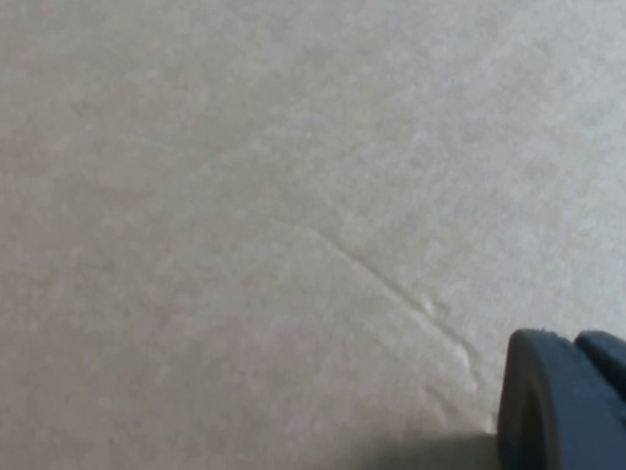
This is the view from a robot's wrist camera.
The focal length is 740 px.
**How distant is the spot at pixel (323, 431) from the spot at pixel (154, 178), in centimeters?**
Roughly 6.0 centimeters in a straight line.

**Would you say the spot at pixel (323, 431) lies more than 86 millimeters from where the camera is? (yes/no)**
Yes.

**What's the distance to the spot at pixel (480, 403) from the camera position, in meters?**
I'd say 0.126 meters.

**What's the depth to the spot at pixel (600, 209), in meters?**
Maybe 0.159 meters.

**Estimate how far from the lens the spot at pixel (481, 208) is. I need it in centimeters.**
The spot at pixel (481, 208) sits about 15.4 centimeters away.

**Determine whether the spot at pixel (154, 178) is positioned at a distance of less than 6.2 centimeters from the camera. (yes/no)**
No.

